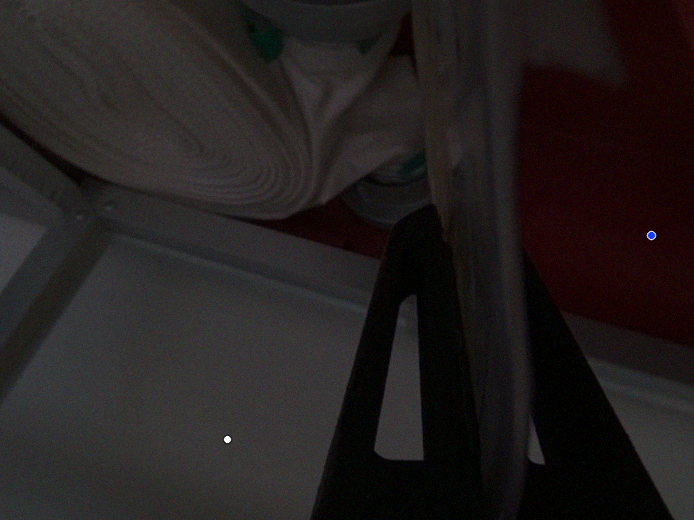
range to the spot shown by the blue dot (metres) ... 0.510
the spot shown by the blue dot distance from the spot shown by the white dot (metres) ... 0.310
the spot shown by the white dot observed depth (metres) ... 0.471
